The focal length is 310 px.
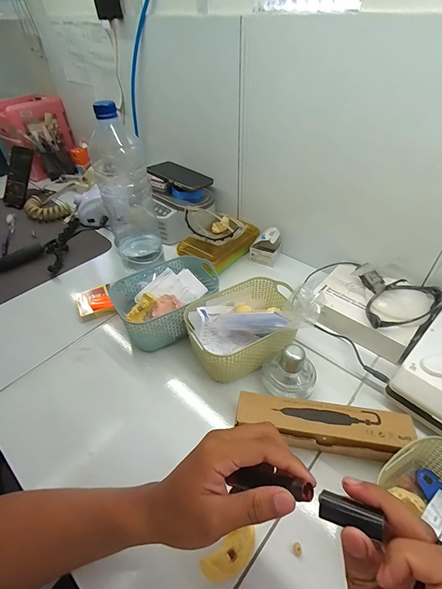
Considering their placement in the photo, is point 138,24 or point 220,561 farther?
point 138,24

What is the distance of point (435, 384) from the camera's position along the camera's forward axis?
14.98 inches

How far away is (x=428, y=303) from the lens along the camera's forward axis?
0.498 metres

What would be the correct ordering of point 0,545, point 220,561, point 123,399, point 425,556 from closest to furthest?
point 425,556
point 0,545
point 220,561
point 123,399

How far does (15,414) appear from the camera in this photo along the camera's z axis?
0.481m

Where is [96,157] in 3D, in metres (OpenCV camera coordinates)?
(-0.208, -0.229, 0.513)

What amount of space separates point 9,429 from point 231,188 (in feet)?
2.004

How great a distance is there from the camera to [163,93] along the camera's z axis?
2.503ft

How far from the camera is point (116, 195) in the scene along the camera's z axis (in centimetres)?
55.1

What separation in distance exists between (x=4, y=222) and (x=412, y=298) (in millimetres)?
979

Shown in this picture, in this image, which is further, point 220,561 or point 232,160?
point 232,160

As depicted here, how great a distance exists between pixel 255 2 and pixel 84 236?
22.15 inches

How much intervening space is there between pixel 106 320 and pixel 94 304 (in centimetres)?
3.6

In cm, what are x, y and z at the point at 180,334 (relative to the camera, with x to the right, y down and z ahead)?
(-6.7, 6.7, 50.8)

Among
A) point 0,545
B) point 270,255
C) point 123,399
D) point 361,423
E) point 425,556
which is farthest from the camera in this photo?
point 270,255

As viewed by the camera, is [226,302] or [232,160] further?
[232,160]

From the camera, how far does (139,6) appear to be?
24.86 inches

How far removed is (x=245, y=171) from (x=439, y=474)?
60.9 centimetres

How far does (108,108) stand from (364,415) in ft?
1.815

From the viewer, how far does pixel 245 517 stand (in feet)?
0.725

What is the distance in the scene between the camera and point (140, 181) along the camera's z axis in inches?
20.31

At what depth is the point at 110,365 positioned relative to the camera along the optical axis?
20.86 inches

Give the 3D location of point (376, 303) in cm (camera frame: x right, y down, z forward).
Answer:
(25.3, 1.4, 50.0)
